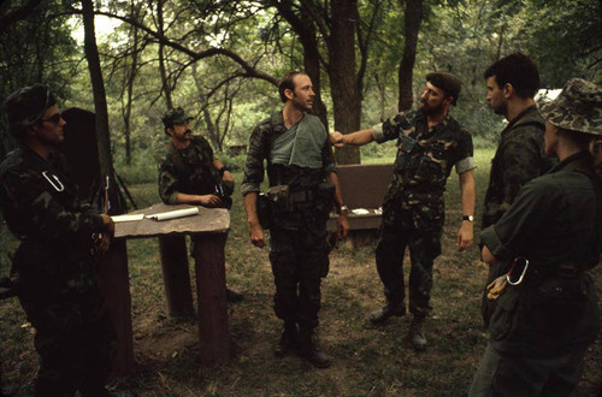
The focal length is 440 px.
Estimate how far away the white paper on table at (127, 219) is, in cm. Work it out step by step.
Edge pixels: (111, 219), (144, 217)
Actual span ≈ 28.5 cm
Span in the image = √((144 - 111)² + (219 - 217)²) = 33 px
Depth = focal length · actual span / span in the image = 440 · 28.5 / 33 = 380.0 cm
